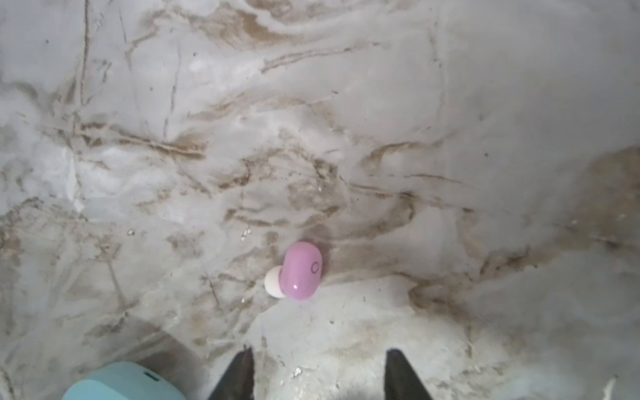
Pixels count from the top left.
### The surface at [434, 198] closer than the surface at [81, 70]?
Yes.

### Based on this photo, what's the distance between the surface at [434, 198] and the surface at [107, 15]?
~18.8 cm.

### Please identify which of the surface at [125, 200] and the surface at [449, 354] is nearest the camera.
The surface at [449, 354].

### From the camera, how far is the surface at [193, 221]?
~16.7 cm.

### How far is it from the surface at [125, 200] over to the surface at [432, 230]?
~14.9 cm.

